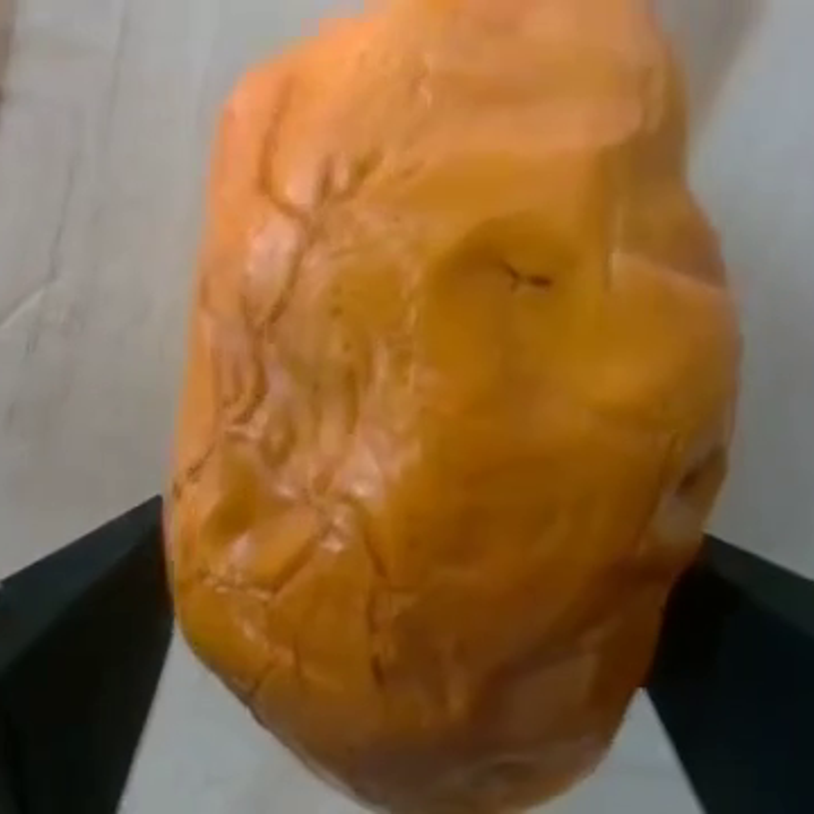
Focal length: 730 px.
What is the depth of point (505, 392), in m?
0.06
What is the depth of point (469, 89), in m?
0.06
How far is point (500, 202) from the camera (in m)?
0.06
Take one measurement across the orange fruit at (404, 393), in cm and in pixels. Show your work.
Real span: about 5.3 cm
Edges: (189, 367), (730, 433)
Apparent span = sqrt((730 - 189)^2 + (433 - 367)^2) = 545 px
